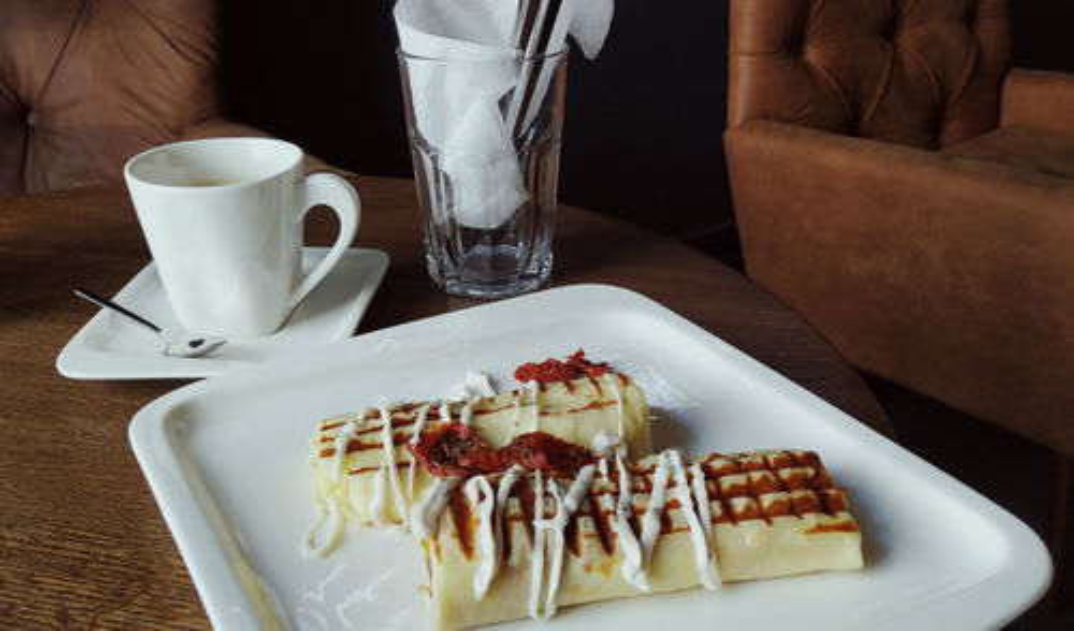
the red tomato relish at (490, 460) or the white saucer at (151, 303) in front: The red tomato relish.
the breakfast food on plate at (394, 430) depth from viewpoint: 581 mm.
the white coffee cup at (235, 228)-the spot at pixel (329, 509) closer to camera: The spot at pixel (329, 509).
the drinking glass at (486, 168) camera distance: 712 mm.
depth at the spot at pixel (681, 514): 537 mm.
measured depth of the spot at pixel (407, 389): 642 mm.
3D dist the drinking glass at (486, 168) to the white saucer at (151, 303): 168 mm.
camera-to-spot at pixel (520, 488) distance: 545 mm.
